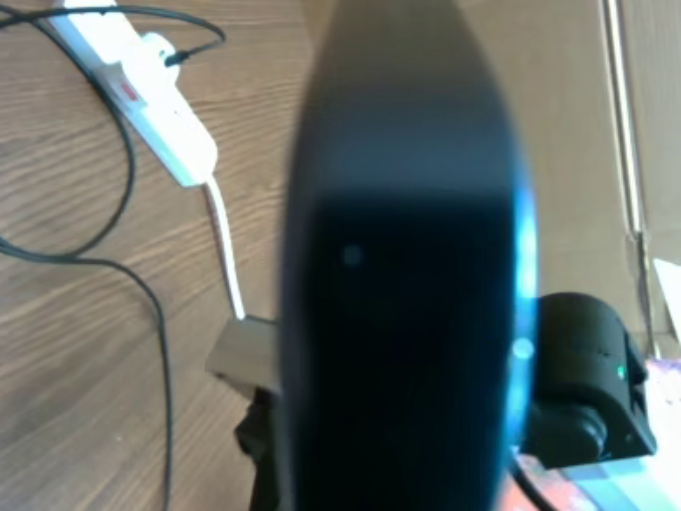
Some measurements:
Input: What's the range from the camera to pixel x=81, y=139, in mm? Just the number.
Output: 505
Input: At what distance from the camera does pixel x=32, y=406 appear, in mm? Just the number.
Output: 429
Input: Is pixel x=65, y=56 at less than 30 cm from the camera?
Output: nope
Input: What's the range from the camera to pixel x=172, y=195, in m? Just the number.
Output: 0.599
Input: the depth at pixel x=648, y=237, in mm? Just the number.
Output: 866
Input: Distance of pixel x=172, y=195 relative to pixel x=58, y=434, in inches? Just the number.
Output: 10.3
